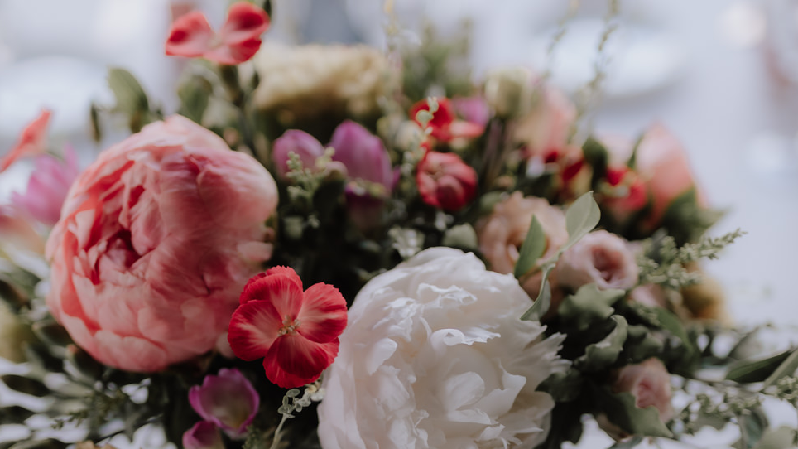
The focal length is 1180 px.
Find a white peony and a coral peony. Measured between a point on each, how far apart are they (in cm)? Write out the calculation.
White peony: pixel (439, 379), depth ≈ 47.2 cm
Coral peony: pixel (159, 245), depth ≈ 48.7 cm
Difference in the image plane ≈ 12.7 cm
Depth difference = 48.7 - 47.2 = 1.5 cm
Total distance = √(difference in the image plane² + depth difference²) = √(12.7² + 1.5²) = 12.8 cm
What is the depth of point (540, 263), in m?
0.519
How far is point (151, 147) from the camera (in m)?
0.496
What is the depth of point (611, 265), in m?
0.536
